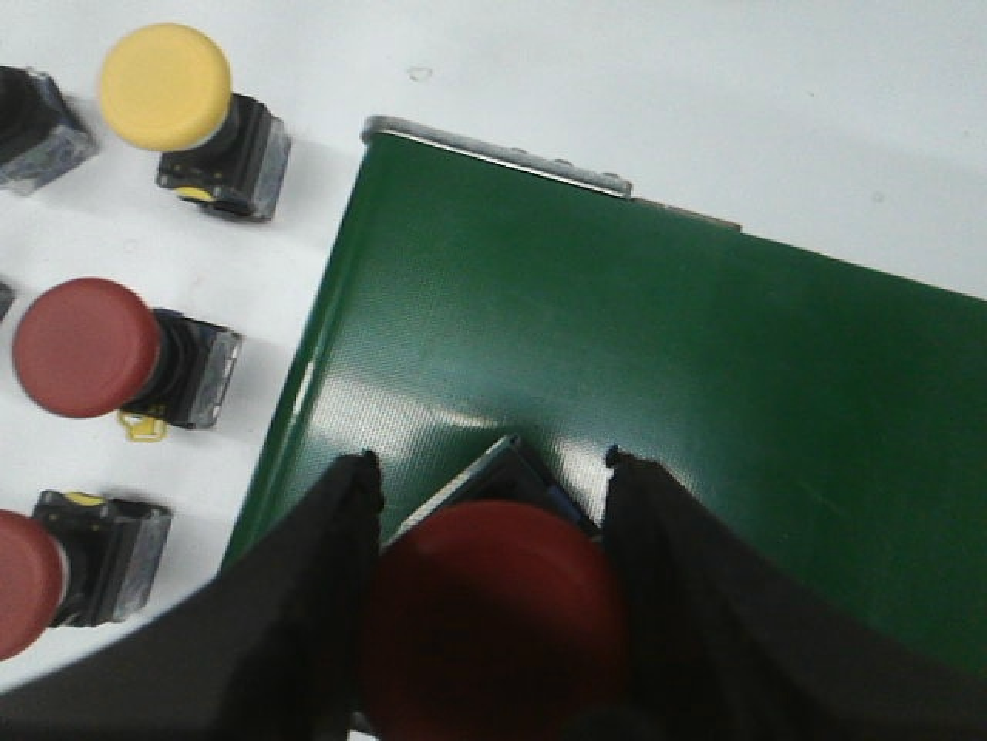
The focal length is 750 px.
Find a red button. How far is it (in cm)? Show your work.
Position in the image: (87, 340)
Opposite edges: (39, 404), (131, 292)
Size in pixels = √((131 - 39)² + (404 - 292)²) = 145 px
Physical size ≈ 3.7 cm
Depth = focal length × physical size / size in pixels = 750 × 3.7 / 145 = 19.1 cm
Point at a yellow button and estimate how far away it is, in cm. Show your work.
Position in the image: (165, 88)
Opposite edges: (101, 87), (230, 87)
Size in pixels = 230 - 101 = 129 px
Physical size ≈ 3.6 cm
Depth = focal length × physical size / size in pixels = 750 × 3.6 / 129 = 20.9 cm
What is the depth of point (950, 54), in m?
0.294
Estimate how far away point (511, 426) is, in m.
0.205
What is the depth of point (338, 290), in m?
0.212
